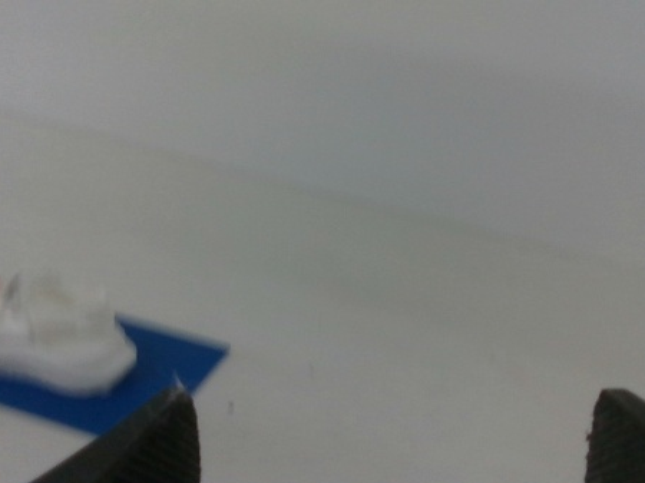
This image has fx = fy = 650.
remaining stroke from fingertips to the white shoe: 21 centimetres
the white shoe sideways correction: left 18 centimetres
